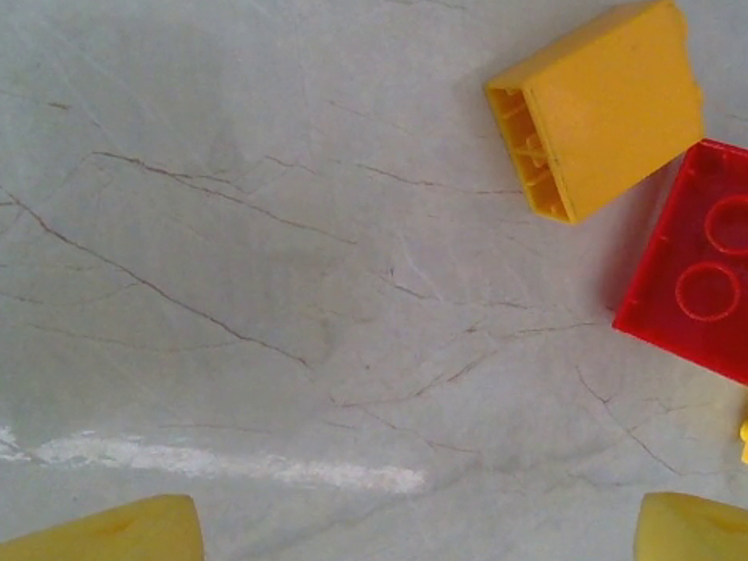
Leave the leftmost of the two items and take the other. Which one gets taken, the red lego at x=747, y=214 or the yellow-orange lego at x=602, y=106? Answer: the red lego
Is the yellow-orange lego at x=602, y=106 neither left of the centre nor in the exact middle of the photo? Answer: yes
